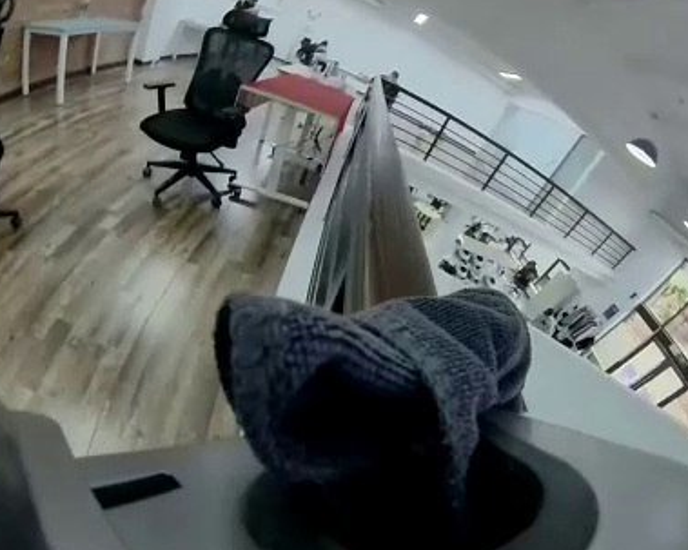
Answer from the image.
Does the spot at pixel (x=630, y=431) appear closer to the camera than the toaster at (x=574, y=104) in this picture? The camera can't see the toaster from here.
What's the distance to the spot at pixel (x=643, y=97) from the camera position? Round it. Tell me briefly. The z-distance from the camera to the spot at pixel (x=643, y=97) is 6 ft.
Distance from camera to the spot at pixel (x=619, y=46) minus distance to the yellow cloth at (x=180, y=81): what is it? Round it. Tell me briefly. I can't tell, because I don't see any yellow cloth.
